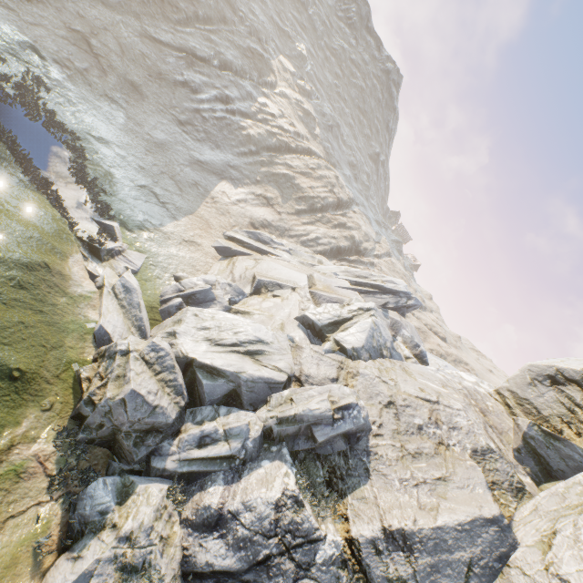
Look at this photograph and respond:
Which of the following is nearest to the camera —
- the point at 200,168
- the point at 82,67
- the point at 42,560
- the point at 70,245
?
the point at 42,560

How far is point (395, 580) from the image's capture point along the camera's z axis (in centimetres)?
856

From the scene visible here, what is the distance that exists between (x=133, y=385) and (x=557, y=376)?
19.1m

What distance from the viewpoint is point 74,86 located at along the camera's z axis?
19.8 meters

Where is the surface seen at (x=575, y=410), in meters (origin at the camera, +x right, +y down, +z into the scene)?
(13.11, 5.49, 13.47)

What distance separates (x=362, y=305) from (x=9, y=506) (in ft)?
55.5

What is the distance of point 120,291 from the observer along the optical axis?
1368 cm

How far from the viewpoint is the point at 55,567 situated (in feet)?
22.9

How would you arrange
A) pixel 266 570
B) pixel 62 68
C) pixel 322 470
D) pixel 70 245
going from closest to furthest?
pixel 266 570 < pixel 322 470 < pixel 70 245 < pixel 62 68

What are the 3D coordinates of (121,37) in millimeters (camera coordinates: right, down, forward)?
(-14543, -21717, 24953)

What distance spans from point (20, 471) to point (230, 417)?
232 inches

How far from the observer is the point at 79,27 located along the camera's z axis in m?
21.8

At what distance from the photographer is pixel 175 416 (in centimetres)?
1014

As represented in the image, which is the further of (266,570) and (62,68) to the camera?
(62,68)

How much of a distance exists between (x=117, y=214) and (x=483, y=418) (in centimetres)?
2287

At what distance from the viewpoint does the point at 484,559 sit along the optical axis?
29.5ft

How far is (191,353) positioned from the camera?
39.5 ft

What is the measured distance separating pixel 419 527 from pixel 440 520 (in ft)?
2.49

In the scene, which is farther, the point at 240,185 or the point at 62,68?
the point at 240,185

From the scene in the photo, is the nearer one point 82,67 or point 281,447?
point 281,447

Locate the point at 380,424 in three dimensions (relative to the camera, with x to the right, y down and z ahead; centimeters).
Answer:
(382, 574, 1255)

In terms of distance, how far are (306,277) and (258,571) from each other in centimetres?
1718

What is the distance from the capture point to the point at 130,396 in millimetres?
8828
